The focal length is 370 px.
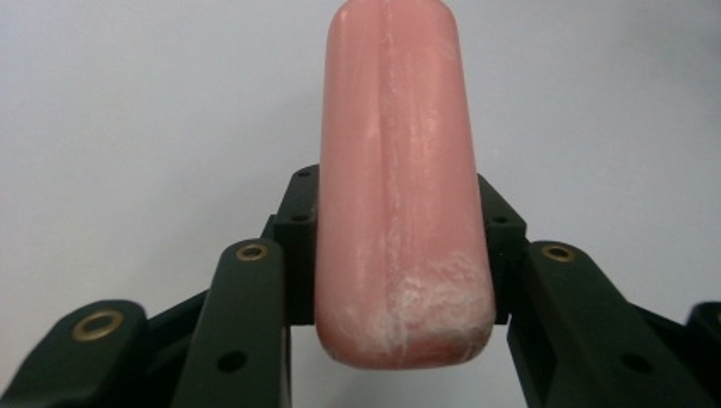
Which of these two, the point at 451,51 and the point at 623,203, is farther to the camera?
the point at 623,203

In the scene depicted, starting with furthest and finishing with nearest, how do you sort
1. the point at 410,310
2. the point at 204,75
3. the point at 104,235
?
the point at 204,75
the point at 104,235
the point at 410,310

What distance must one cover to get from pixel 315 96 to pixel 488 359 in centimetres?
16.3

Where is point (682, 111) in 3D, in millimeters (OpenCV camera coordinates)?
(196, -56, 221)

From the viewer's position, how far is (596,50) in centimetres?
24.0

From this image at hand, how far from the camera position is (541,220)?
18.6 cm

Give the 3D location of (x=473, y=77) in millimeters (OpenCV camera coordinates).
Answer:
(70, -77, 225)

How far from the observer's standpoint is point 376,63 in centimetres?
8.7

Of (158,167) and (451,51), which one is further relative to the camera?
(158,167)

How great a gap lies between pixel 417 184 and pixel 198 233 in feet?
0.44

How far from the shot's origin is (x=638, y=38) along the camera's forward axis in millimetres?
248

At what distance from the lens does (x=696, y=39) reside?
250mm

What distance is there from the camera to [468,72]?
0.742 ft

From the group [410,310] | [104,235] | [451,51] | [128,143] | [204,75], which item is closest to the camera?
[410,310]

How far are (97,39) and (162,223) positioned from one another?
5.45 inches

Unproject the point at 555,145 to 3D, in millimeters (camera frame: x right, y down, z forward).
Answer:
(110, -32, 205)

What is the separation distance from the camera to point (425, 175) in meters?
0.08

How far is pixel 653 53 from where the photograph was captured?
0.24 meters

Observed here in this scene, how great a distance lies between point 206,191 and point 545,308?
0.17 meters

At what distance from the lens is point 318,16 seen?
0.24 meters

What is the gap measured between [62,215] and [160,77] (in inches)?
3.67

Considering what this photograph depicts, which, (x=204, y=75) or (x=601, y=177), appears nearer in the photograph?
(x=601, y=177)

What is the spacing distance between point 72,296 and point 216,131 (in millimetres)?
103
